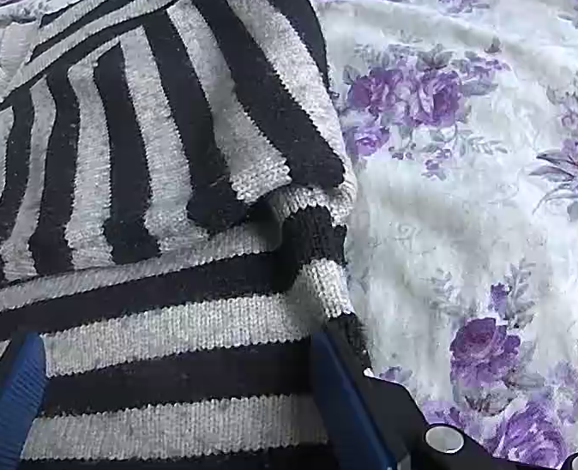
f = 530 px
| distance from camera to the spot at pixel [485, 238] | 12.2 cm |
| direct distance the spot at pixel [336, 156]–the spot at pixel [556, 39] | 8.5 cm |
| depth of the spot at pixel [556, 39] | 14.5 cm |
